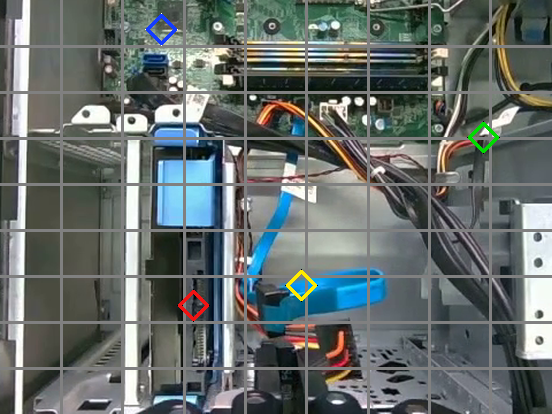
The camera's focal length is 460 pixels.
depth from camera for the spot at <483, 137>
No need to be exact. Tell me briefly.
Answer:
Maybe 0.26 m.
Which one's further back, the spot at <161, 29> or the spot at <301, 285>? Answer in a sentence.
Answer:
I'd go with the spot at <161, 29>.
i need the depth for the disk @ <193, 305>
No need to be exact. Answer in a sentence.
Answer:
The camera is 0.18 m from the disk @ <193, 305>.
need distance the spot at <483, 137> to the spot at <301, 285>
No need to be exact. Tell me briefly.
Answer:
Just about 0.14 m.
